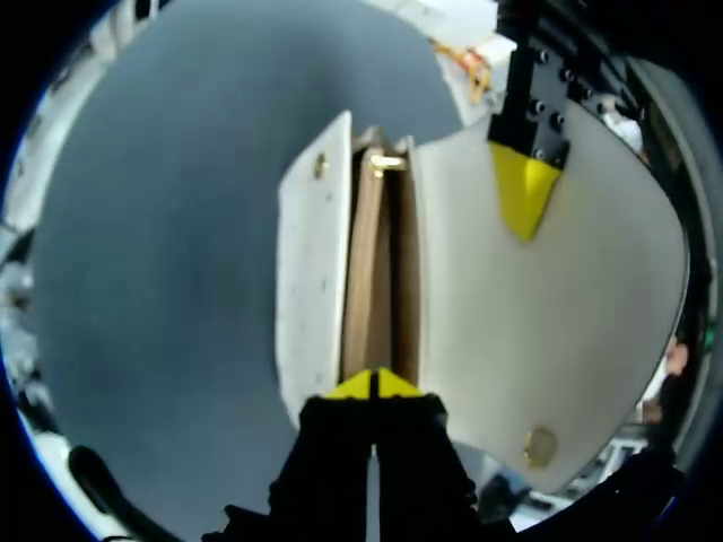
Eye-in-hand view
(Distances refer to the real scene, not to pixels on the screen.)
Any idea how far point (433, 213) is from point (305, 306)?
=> I get 10.3 cm.
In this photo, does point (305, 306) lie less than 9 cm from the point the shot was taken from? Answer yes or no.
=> No
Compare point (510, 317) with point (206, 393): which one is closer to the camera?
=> It's point (510, 317).
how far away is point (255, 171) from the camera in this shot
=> I'd estimate 19.6 cm.
